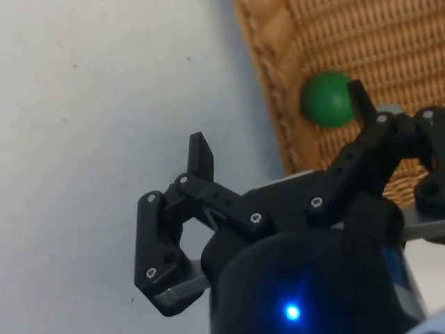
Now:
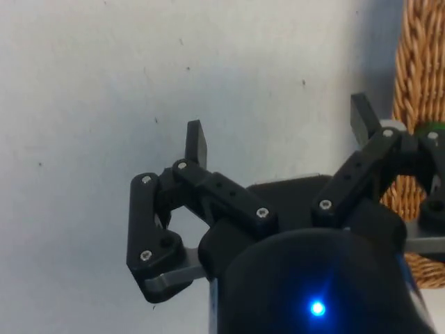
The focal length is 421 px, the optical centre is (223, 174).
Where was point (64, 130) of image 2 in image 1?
out of view
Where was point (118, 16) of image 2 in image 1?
out of view
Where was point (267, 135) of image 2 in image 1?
[174, 116]
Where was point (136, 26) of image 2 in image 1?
[16, 36]
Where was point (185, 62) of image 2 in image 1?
[70, 60]
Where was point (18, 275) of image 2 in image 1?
[1, 283]
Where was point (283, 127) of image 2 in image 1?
[187, 106]
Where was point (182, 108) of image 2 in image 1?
[85, 104]
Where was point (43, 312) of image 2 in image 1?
[35, 316]
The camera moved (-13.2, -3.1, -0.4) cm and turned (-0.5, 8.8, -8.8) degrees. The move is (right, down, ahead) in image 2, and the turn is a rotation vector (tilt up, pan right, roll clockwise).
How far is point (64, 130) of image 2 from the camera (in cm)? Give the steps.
Match in image 1: out of view, so can't triangulate
Depth: about 36.3 cm
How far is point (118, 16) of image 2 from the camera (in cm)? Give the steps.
Match in image 1: out of view, so can't triangulate
Depth: about 31.0 cm
